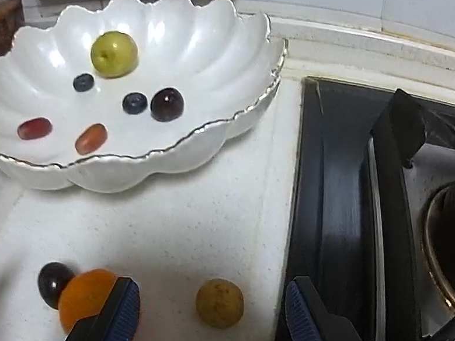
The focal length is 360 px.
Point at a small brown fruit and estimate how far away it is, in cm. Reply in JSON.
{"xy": [219, 302], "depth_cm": 17.8}
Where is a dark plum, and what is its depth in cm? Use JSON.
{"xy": [54, 281], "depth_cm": 18.4}
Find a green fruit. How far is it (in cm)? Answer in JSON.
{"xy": [114, 53], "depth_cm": 32.5}
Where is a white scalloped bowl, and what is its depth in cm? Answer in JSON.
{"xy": [224, 44], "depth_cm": 34.4}
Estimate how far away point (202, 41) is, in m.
0.360
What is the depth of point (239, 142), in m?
0.291
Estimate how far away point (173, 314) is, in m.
0.195
